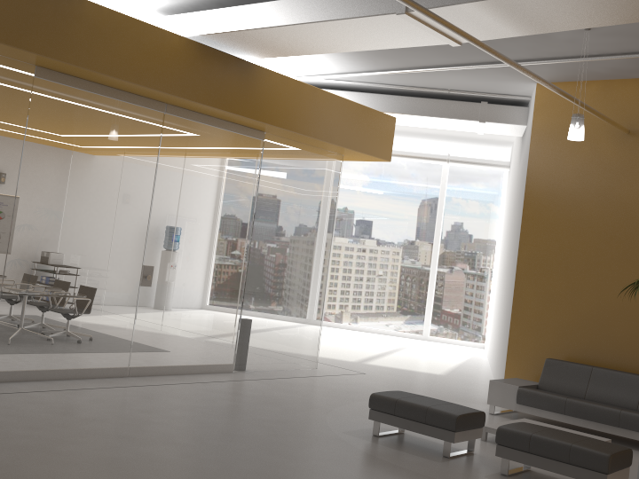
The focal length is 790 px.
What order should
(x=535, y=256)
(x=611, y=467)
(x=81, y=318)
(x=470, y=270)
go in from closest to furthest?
(x=611, y=467), (x=81, y=318), (x=535, y=256), (x=470, y=270)

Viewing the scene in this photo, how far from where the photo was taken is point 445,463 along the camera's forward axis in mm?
7077

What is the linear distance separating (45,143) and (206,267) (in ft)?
8.91

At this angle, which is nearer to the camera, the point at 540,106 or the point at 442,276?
the point at 540,106

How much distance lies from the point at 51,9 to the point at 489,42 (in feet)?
16.3

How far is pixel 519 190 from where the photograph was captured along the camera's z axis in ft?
39.9

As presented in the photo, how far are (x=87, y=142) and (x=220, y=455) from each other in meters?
4.03

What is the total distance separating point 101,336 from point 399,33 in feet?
15.5

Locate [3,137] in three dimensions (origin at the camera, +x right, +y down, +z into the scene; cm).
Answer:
(-319, -103, 797)

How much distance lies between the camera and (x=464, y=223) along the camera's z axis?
62.5ft

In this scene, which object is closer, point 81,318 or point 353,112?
point 81,318

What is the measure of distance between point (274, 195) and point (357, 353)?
4.75 metres

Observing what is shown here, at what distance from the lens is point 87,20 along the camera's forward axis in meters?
7.99

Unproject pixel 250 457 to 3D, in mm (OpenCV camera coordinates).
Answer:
(-557, 1766, 6479)

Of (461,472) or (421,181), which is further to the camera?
(421,181)

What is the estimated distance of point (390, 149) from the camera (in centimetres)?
1216

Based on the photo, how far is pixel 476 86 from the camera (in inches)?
459

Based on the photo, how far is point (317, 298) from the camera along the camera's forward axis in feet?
39.0

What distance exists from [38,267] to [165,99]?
2402mm

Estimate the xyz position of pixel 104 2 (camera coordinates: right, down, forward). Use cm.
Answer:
(-263, -290, 954)

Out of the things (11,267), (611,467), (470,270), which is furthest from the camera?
(470,270)

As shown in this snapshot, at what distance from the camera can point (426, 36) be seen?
784cm

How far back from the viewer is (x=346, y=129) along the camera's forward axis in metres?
11.3
